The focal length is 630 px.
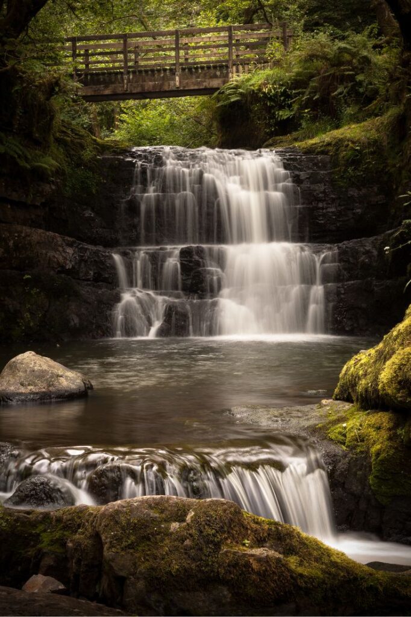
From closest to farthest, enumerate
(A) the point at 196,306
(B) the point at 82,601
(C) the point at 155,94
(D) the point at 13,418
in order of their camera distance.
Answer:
(B) the point at 82,601, (D) the point at 13,418, (A) the point at 196,306, (C) the point at 155,94

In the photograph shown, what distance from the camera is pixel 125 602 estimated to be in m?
3.16

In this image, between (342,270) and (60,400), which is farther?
(342,270)

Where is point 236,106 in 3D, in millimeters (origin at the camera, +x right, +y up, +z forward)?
(1084, 7062, 22156)

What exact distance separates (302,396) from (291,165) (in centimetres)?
1087

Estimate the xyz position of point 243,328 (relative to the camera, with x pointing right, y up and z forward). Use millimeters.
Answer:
(879, -450, 14578)

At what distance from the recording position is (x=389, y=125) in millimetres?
16094

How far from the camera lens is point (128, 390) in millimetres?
8227

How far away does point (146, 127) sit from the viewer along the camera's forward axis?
2594 centimetres

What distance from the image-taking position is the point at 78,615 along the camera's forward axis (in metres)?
2.83

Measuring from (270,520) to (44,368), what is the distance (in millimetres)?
4946

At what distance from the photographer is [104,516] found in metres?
3.45

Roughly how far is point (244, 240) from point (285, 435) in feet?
37.7

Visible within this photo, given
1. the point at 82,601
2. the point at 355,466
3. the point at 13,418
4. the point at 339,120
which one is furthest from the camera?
the point at 339,120

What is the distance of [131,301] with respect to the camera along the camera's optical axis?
574 inches

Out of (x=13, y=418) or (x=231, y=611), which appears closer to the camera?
(x=231, y=611)

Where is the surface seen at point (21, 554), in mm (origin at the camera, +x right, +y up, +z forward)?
(-1036, -1390, 3582)

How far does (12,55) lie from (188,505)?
515 inches

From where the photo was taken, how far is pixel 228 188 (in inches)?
677

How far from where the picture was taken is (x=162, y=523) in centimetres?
340

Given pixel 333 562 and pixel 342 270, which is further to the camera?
pixel 342 270

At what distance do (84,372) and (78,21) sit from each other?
21913mm

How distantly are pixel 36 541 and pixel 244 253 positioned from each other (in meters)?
12.4
